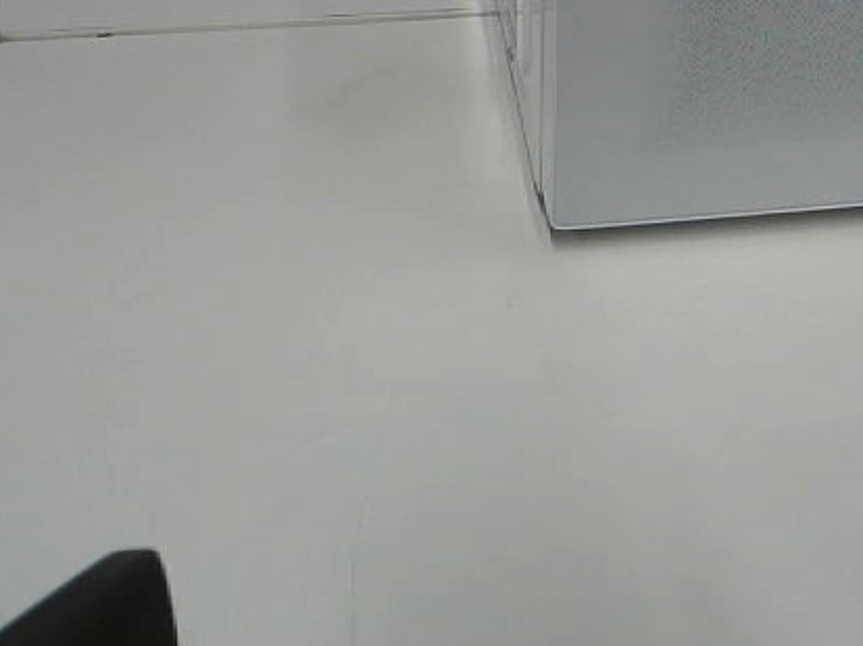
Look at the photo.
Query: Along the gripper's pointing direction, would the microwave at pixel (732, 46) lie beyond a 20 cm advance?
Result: Yes.
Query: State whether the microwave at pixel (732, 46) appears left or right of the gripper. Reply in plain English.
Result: Right, no doubt.
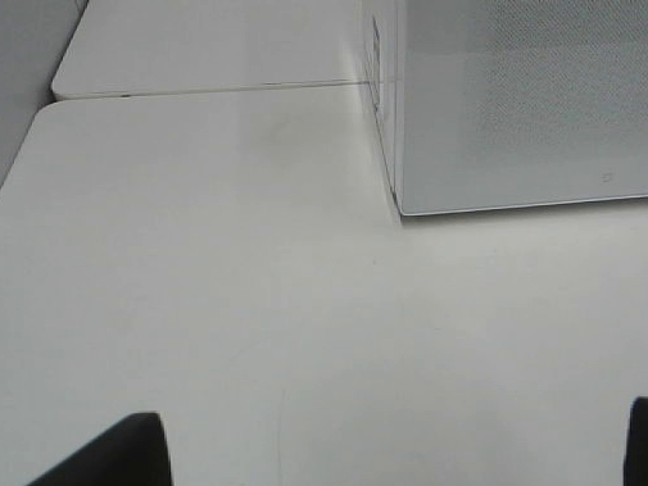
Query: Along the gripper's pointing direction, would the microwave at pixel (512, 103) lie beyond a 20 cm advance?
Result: Yes.
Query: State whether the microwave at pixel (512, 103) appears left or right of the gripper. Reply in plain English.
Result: Right, no doubt.
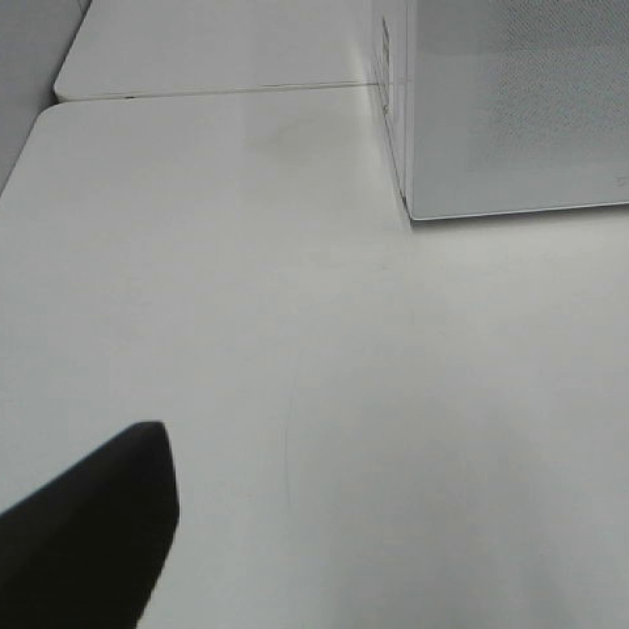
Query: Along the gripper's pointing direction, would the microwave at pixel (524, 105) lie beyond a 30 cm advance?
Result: Yes.
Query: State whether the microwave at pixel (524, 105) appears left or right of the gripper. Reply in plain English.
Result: Right, no doubt.
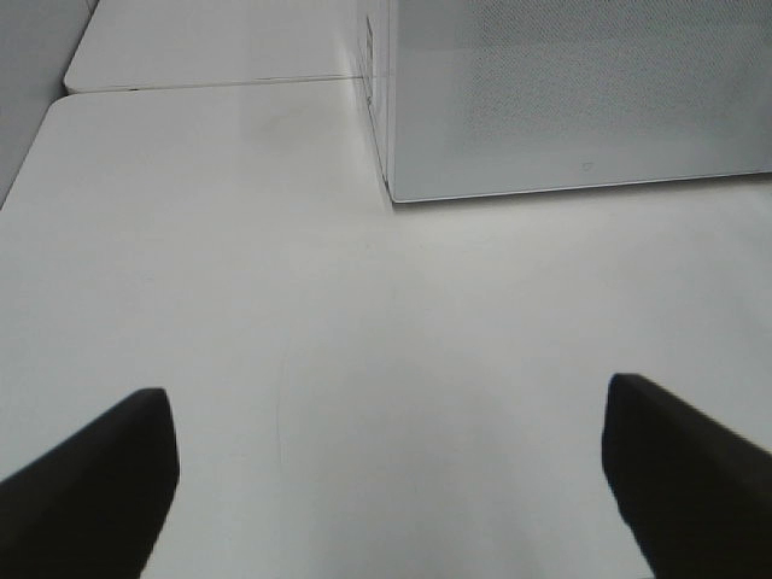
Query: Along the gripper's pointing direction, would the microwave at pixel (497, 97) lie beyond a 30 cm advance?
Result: Yes.
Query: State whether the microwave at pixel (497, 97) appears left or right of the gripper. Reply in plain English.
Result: Right, no doubt.
